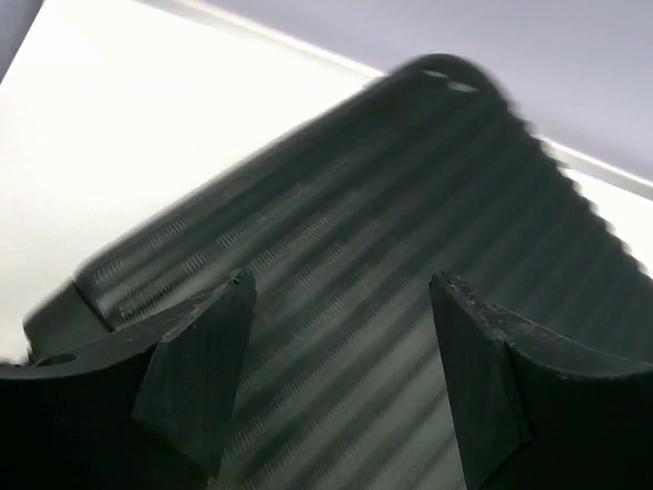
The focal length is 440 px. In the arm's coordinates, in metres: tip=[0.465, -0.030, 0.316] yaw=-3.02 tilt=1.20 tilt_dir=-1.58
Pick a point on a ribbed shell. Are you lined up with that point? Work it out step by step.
Ribbed shell: at (368, 246)
Where the gripper would land, going straight down: (296, 304)
Offset right in the image ≈ 0.040 m
Offset up in the image ≈ 0.033 m
Image right, in the arm's axes = (cos(yaw), sin(yaw)) = (cos(-3.02), sin(-3.02)) = (-0.993, -0.121)
Image up, in the arm's axes = (-sin(yaw), cos(yaw)) = (0.121, -0.993)
Move = offset right × image right + offset up × image up = 0.040 × (-0.993, -0.121) + 0.033 × (0.121, -0.993) = (-0.036, -0.038) m
New position = tip + move = (0.465, -0.030) + (-0.036, -0.038) = (0.429, -0.068) m
Distance to move = √((-0.036)² + (-0.038)²) = 0.052 m
Lined up (within 0.02 m)? 0.052 ≥ 0.02, so no
